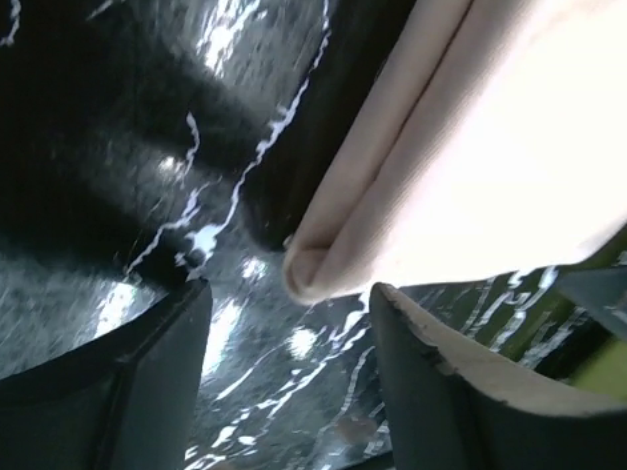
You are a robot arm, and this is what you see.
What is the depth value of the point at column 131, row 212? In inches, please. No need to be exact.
Approximately 5 inches
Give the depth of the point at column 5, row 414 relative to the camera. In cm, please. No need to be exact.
Approximately 5 centimeters
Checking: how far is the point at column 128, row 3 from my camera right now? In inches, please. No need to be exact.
Approximately 3 inches
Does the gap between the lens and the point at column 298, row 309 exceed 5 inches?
Yes
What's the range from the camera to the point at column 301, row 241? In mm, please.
Approximately 153 millimeters
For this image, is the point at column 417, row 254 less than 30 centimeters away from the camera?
Yes
